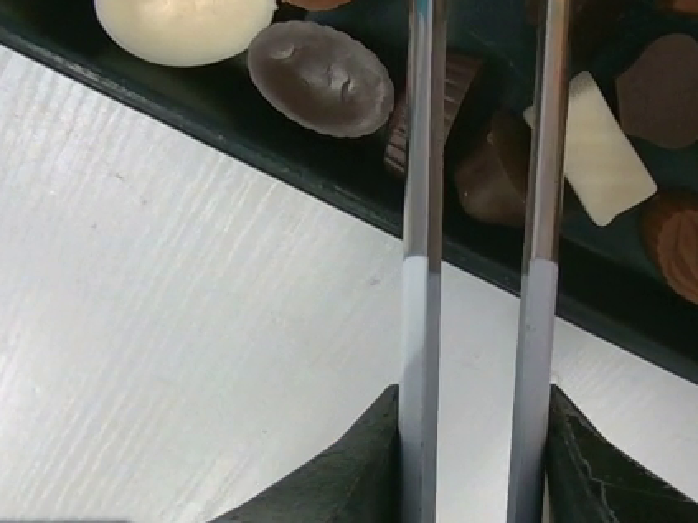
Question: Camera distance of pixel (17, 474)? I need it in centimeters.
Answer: about 26.3 cm

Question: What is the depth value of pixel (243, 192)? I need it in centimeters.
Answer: about 21.3 cm

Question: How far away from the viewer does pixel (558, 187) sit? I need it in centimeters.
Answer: about 11.2 cm

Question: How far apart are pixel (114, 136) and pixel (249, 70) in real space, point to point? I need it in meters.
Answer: about 0.050 m

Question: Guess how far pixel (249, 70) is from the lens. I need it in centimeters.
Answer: about 18.5 cm

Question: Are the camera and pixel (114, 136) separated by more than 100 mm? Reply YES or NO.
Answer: YES

